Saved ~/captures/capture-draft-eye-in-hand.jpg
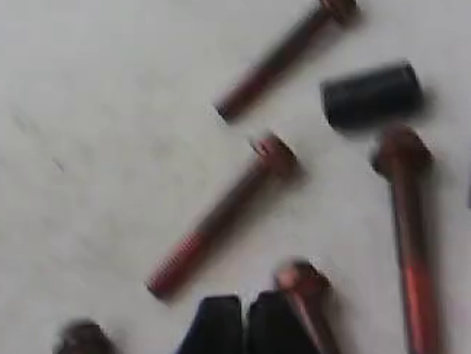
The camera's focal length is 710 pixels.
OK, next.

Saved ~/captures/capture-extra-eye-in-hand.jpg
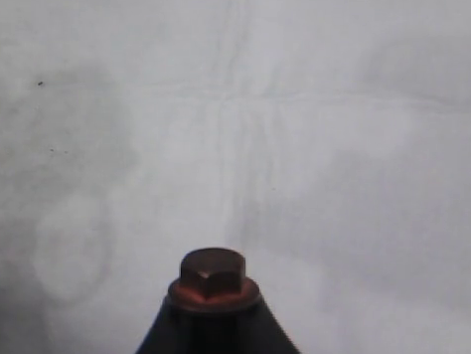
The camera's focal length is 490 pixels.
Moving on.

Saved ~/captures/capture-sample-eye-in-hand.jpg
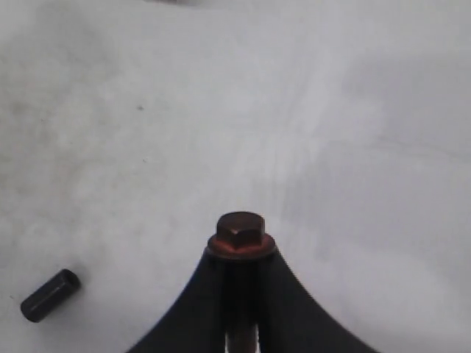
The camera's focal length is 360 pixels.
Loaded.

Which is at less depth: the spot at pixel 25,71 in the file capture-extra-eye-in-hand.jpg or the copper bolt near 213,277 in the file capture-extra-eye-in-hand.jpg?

The copper bolt near 213,277 in the file capture-extra-eye-in-hand.jpg.

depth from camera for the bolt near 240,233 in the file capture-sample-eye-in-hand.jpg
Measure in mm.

95 mm.

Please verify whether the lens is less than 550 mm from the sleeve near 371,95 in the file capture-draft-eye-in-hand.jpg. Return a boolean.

True

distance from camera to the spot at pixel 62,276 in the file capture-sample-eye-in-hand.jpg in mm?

252 mm.

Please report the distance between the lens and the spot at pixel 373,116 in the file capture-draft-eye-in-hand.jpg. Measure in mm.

246 mm.

